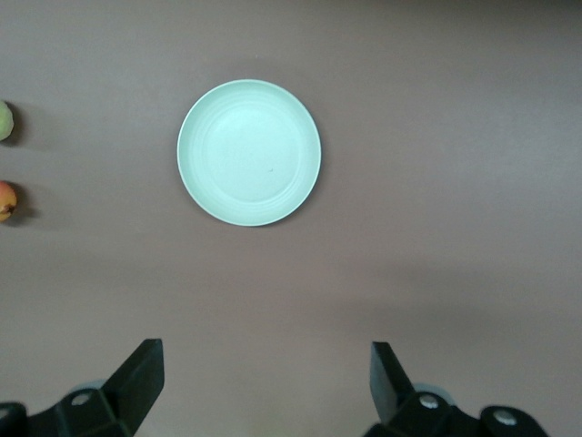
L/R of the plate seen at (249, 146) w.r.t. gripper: left
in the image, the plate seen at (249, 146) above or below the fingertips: above
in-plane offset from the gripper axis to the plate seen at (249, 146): left: 56 millimeters, then up: 131 millimeters
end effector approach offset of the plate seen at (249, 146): 425 millimeters
